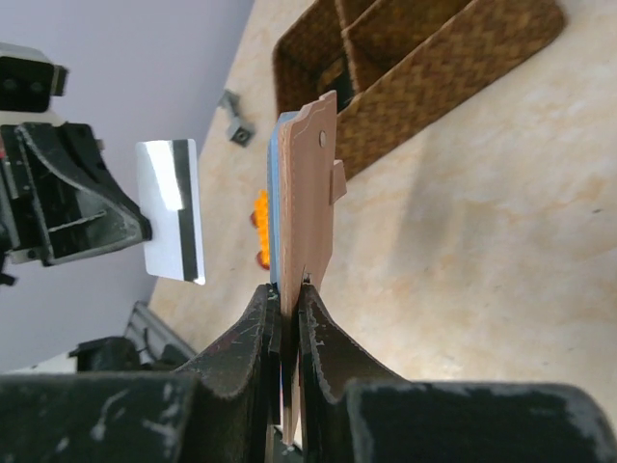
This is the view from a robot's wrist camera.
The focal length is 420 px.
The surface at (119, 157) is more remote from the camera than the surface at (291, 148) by 0.65 meters.
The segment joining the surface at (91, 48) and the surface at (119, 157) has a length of 0.19 meters.
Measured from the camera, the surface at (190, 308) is 0.65 meters away.
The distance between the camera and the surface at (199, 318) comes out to 0.63 meters.
